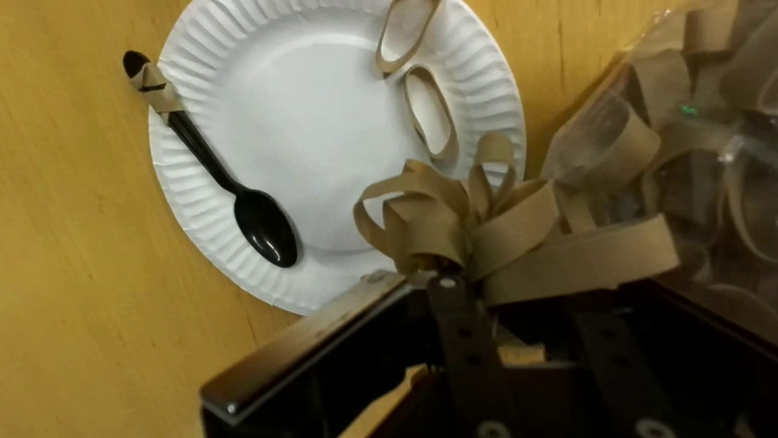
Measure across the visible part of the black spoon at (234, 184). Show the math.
Actual size ≈ 15.4 cm
Edge pixels: (137, 52), (293, 264)
Size in pixels = √((293 - 137)² + (264 - 52)²) = 263 px
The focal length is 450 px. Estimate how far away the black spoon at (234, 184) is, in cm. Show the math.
Distance = focal length × actual size / size in pixels = 450 × 15.4 / 263 = 26.3 cm
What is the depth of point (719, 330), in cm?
9.9
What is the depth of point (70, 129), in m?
0.29
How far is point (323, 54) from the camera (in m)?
0.25
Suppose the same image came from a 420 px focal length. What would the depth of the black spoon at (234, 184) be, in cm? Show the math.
Distance = focal length × actual size / size in pixels = 420 × 15.4 / 263 = 24.6 cm
